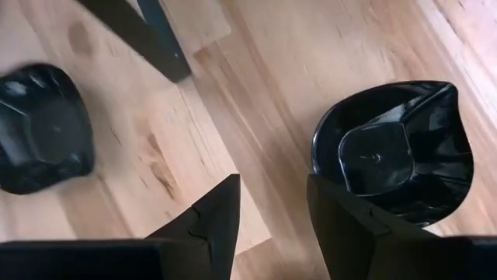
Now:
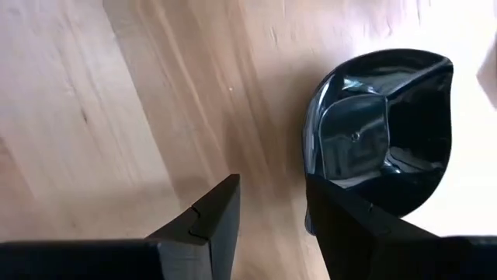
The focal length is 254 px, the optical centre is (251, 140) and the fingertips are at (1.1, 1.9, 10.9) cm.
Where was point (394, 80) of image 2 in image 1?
[404, 107]
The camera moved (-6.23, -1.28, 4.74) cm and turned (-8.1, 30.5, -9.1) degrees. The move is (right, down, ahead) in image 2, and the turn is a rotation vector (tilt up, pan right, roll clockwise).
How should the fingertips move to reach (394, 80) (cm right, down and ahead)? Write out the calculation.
Match in image 1: (404, 107)
Lens distortion: small
Without the rotation = (404, 107) rotated by (8.1, -30.5, 9.1) degrees = (261, 88)
Shift in x = 261 − 394 = -133 px
Pixels from centre = 261 − 251 = 10 px
Depth = (focal length × move right − pixels from centre × move ahead) / shift = (254 × (-6.23) − 10 × 4.74) / (-133) = (-1582.42 − 47.4) / (-133) = -1629.82 / (-133) = 12.3 cm
Right of the camera = (x − centre x) × depth / focal length = (394 − 251) × 12.3 / 254 = 6.9 cm
Down from the camera = (y − centre y) × depth / focal length = (80 − 140) × 12.3 / 254 = -2.9 cm
From the fingertips = (right, down, depth) − fingertips = (6.9, -2.9, 12.3) − (1.1, 1.9, 10.9) = (5.8, -4.8, 1.4) cm
Between the fingers? no
